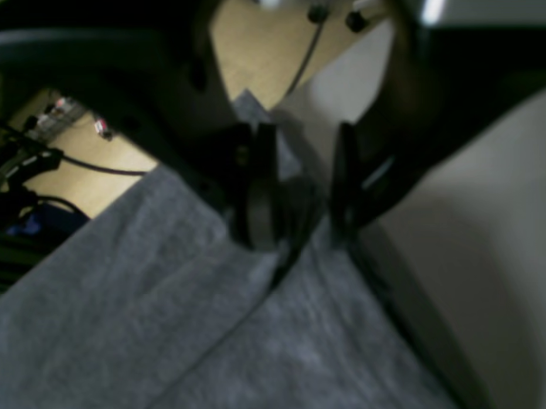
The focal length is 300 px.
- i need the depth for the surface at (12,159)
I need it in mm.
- Close to 1926 millimeters.
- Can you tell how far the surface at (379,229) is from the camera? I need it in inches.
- I'd say 5.4 inches.
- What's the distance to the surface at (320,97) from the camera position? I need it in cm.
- Roughly 18.3 centimeters from the viewpoint.
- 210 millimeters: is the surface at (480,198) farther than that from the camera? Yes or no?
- No
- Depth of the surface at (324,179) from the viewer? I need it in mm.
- The surface at (324,179) sits about 158 millimeters away.
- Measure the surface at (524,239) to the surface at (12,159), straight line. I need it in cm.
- Roughly 240.9 centimeters.
